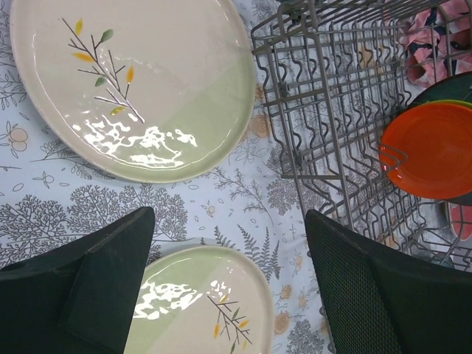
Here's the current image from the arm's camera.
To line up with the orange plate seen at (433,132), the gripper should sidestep right.
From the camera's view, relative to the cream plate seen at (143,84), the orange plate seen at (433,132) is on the right.
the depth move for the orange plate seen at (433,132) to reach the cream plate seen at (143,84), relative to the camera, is closer
